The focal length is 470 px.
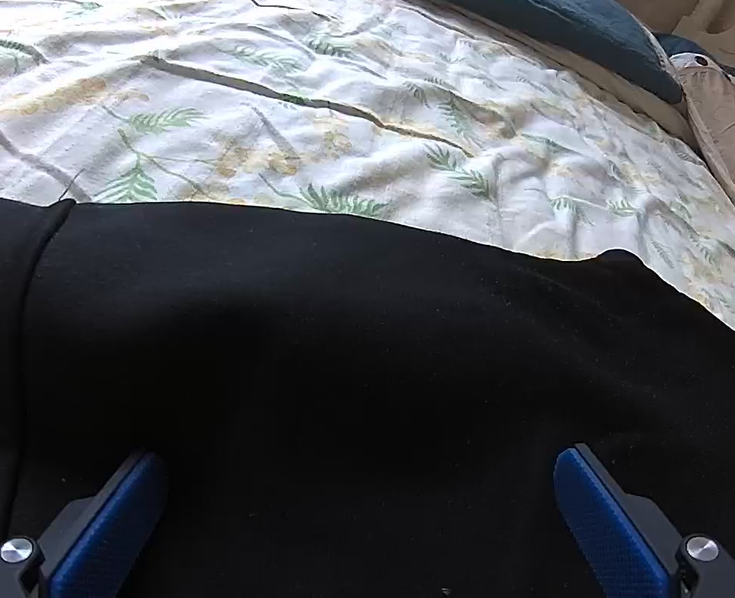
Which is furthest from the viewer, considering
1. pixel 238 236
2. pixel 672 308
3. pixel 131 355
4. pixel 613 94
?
pixel 613 94

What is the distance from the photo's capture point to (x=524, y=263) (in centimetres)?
18.9

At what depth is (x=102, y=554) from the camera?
7.0cm

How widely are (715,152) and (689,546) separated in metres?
0.830

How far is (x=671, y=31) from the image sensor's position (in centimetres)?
113.8

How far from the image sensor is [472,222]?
0.242 m

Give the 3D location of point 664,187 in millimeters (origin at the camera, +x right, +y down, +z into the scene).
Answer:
(352, -135, 470)

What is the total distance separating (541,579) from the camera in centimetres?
10.1

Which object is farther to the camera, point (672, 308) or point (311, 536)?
point (672, 308)

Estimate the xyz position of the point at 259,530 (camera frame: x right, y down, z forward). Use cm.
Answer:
(-2.5, 5.3, 9.6)

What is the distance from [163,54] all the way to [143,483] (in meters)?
0.245

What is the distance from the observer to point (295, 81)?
273 mm

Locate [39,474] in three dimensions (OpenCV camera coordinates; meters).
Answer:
(-0.080, 0.042, 0.088)

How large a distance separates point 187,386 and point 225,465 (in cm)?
2.0

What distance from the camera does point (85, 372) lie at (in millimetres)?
91

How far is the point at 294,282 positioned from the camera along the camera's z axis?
117 millimetres

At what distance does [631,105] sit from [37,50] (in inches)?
32.03

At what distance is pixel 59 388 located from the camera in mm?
89

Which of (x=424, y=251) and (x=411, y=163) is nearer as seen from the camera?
(x=424, y=251)

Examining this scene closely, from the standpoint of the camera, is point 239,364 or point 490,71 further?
point 490,71

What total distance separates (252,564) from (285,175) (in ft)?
0.537

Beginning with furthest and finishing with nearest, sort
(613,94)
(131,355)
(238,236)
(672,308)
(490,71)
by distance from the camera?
(613,94) → (490,71) → (672,308) → (238,236) → (131,355)

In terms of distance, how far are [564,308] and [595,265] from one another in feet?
0.227
